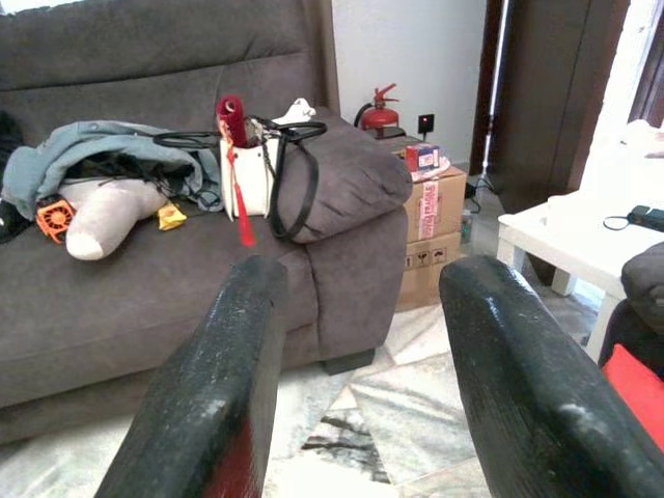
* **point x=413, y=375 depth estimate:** 109 cm
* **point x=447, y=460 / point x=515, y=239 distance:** 53 cm
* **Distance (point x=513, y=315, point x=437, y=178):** 109 cm
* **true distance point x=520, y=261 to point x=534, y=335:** 110 cm
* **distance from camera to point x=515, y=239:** 103 cm
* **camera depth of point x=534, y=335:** 7 cm
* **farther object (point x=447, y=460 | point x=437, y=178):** point x=437, y=178
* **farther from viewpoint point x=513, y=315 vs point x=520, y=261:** point x=520, y=261
